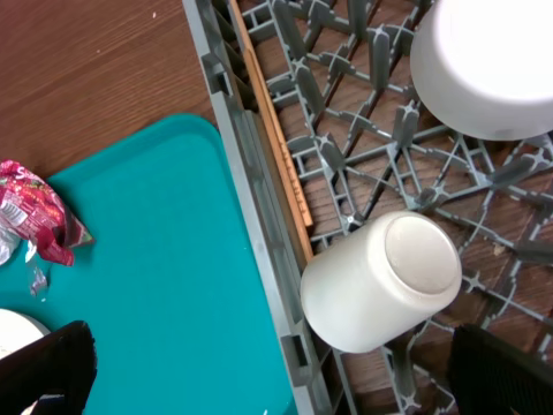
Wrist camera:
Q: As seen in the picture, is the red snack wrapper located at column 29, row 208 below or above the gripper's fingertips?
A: In the picture, the red snack wrapper located at column 29, row 208 is above the gripper's fingertips.
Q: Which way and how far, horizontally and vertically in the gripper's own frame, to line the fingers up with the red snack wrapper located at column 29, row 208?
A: Go 24.8 cm left and 8.8 cm down.
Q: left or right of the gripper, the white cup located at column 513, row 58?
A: Looks like right.
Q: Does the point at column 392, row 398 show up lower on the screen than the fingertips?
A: Yes.
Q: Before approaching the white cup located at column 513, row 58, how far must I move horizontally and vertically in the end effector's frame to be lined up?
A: Go 13.3 cm right and 6.0 cm up.
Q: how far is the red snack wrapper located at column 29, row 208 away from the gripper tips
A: It measures 37.6 cm.
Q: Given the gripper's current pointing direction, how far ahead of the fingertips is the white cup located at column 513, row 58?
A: 14.8 cm more.
